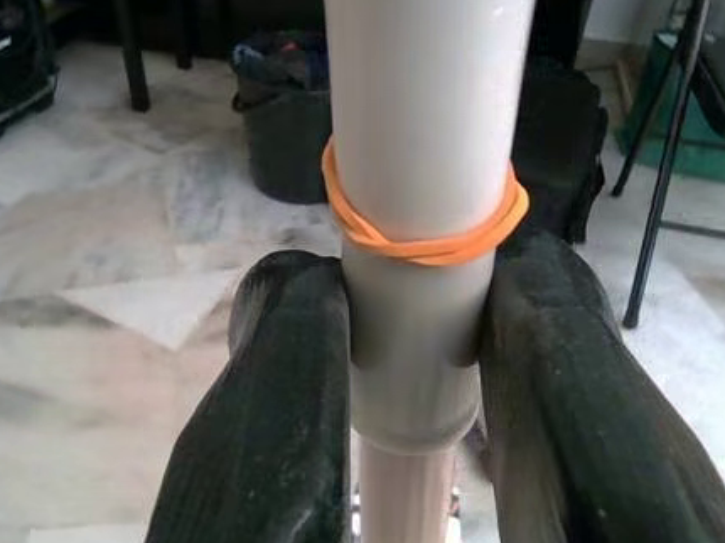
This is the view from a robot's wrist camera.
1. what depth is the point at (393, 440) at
The depth at the point at (393, 440) is 107 mm.
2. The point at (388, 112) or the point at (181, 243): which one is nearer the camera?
Of the two, the point at (388, 112) and the point at (181, 243), the one nearest the camera is the point at (388, 112).
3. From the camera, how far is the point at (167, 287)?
The estimated depth of the point at (167, 287) from the camera is 1141 mm.
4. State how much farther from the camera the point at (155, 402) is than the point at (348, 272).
Behind the point at (348, 272), at a greater camera distance, sits the point at (155, 402), by 883 mm.
